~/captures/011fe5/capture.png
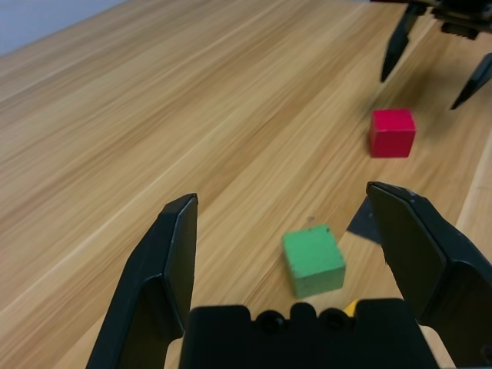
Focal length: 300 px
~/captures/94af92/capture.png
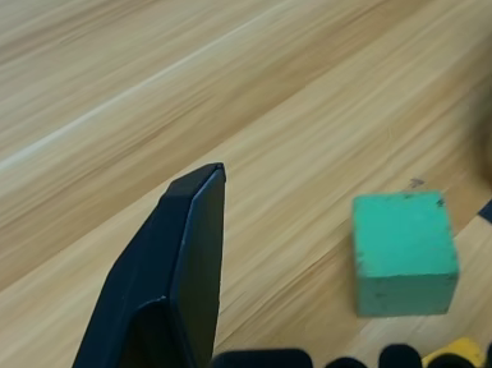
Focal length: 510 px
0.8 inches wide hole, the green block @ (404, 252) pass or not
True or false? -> False.
